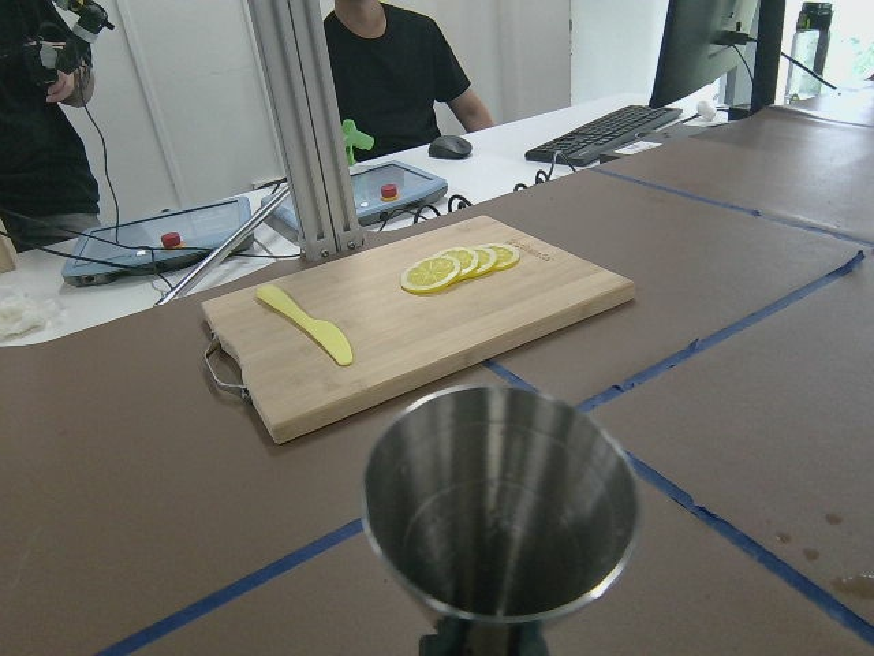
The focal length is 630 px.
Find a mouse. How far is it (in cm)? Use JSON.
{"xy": [451, 146], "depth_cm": 139.5}
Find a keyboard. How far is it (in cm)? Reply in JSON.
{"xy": [623, 126], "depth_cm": 139.5}
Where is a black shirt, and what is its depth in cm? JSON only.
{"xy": [389, 75], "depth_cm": 179.3}
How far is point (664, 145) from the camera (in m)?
0.95
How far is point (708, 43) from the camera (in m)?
1.08
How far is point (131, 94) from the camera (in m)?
2.22
